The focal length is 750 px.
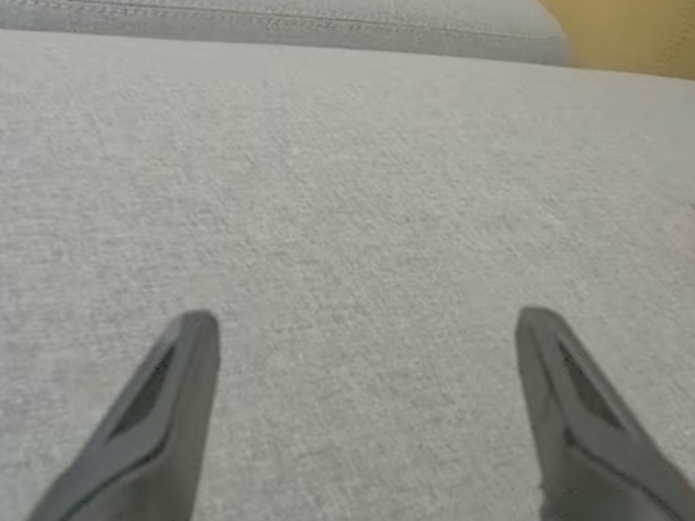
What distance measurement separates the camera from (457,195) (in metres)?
0.262

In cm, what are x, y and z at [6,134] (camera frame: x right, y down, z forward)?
(-10.4, -3.9, 23.0)

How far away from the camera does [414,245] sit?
23.0 centimetres

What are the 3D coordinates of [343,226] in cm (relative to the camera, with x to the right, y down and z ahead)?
(-0.1, -1.0, 22.9)

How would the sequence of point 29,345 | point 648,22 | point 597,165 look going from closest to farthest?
point 29,345
point 597,165
point 648,22

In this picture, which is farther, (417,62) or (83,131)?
(417,62)

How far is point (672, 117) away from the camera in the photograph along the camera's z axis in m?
0.415

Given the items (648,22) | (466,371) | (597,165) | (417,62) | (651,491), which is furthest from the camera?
(648,22)

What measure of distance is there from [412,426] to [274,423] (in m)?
0.033

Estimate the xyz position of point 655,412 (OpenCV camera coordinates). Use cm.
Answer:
(8.3, 4.1, 19.8)

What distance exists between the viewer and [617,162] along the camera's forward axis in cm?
32.7

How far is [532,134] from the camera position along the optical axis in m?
0.332

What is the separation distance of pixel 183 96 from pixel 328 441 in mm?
166

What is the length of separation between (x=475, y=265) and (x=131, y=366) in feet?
0.361

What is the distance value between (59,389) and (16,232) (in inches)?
2.14

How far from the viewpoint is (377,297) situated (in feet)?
0.676

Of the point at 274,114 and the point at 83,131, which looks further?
the point at 274,114

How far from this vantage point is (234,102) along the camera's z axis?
0.287 meters

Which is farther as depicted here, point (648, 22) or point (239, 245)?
point (648, 22)

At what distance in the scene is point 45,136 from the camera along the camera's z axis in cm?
23.5

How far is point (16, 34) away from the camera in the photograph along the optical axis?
1.008 ft

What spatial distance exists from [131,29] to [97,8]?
2.4cm

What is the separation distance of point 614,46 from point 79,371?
26.36 inches
